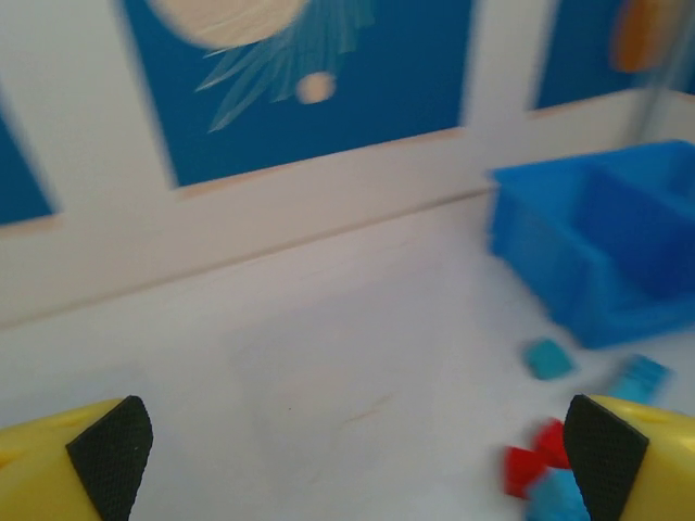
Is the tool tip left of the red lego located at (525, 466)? Yes
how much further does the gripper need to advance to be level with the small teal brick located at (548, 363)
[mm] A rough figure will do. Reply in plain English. The forward offset of the small teal brick located at (548, 363) from the gripper's fingertips along the tool axis is 259 mm.
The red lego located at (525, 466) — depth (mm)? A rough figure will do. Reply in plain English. The red lego located at (525, 466) is at a depth of 335 mm.
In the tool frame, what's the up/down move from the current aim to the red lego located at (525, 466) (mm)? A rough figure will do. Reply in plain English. For the arm to point straight at the red lego located at (525, 466), its up/down shift in the gripper's own frame is 220 mm down.
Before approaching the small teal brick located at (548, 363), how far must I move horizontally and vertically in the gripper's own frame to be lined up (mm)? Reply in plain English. The in-plane displacement from the gripper axis to the small teal brick located at (548, 363) amounts to 191 mm to the right and 196 mm down.
